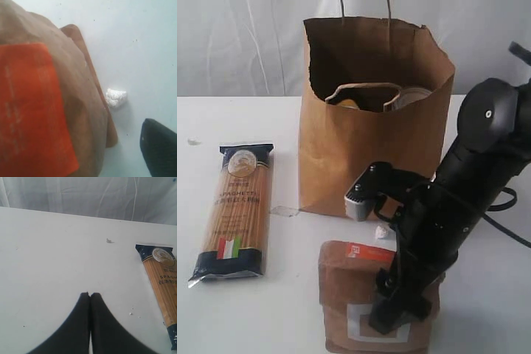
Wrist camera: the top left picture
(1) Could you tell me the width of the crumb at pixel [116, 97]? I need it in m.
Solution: 0.018 m
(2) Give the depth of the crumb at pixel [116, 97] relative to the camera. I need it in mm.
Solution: Its depth is about 179 mm.
